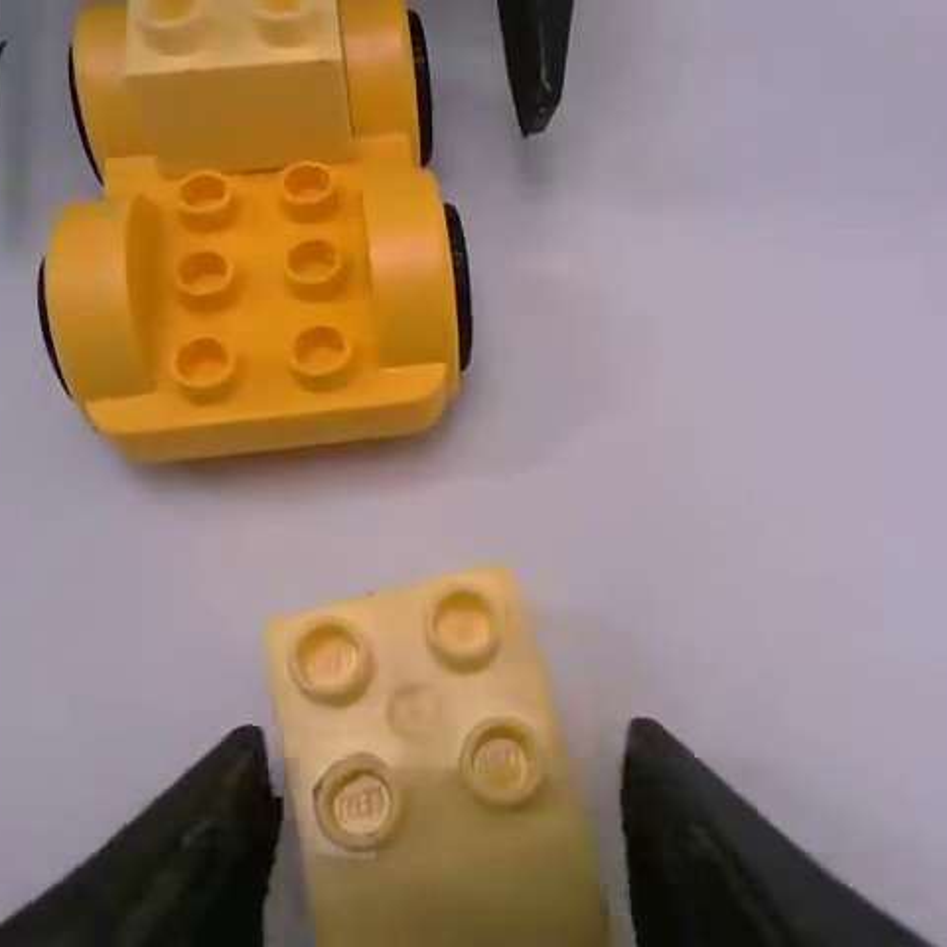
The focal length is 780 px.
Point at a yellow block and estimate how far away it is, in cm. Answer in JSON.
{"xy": [444, 833], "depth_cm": 8.3}
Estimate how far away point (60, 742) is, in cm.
10.7
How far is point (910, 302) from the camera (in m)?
0.144
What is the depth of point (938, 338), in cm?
14.0
